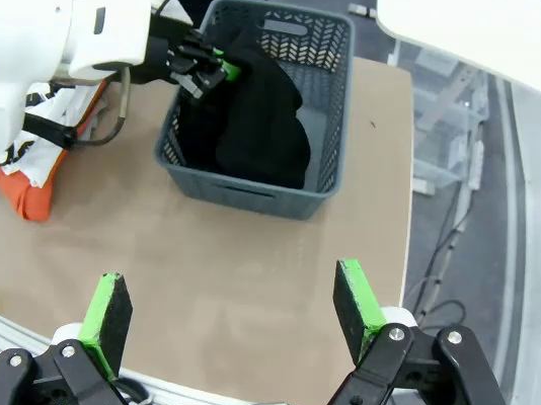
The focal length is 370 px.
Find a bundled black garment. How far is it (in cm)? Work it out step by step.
Location: (244, 134)
Endpoints: (235, 176), (262, 51)
Apparent span = sqrt((262 - 235)^2 + (176 - 51)^2) = 128 px
Actual span ≈ 15.4 cm
Depth = focal length * actual span / apparent span = 370 * 15.4 / 128 = 44.5 cm
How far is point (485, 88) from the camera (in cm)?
159.1
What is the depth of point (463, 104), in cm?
158.3
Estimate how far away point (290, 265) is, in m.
0.50
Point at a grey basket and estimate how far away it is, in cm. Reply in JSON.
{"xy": [310, 43], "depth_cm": 57.8}
